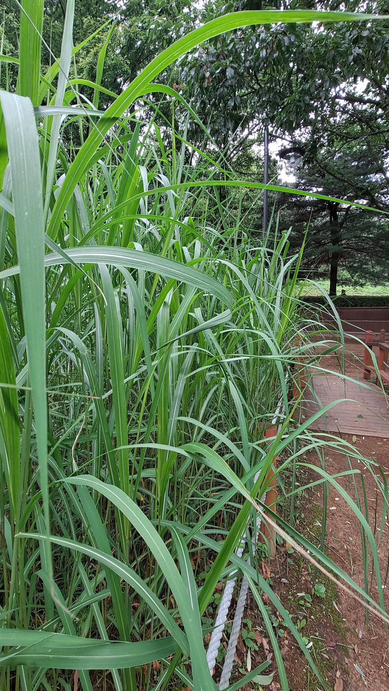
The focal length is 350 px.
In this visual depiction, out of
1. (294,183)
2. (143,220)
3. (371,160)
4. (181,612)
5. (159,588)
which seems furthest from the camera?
(294,183)

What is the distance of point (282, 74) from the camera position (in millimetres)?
3360

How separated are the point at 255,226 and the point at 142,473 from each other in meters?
5.31

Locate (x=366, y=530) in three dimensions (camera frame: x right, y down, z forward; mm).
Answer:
(234, 251, 493)

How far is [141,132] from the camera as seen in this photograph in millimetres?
876

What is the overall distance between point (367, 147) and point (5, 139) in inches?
321

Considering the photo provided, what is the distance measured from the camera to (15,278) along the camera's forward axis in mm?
339

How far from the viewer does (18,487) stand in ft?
1.12

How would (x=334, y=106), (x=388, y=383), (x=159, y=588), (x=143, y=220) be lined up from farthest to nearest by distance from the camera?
(x=334, y=106), (x=388, y=383), (x=143, y=220), (x=159, y=588)

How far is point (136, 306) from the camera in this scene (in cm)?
38

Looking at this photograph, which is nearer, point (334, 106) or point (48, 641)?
point (48, 641)

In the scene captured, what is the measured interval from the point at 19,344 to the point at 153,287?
0.22 meters

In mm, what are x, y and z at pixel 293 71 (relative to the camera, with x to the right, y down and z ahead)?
(1006, -2793, 3474)

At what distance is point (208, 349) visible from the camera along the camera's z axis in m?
0.76

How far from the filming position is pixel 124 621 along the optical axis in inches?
14.6

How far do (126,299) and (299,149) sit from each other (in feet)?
16.8

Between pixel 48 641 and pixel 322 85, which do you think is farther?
pixel 322 85

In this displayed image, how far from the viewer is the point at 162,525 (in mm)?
517

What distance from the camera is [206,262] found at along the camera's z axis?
878 mm

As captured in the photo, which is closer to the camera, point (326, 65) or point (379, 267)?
point (326, 65)

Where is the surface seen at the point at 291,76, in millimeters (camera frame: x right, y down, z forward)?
(967, -2685, 3404)

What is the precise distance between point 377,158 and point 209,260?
27.1ft

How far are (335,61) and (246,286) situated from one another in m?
3.59
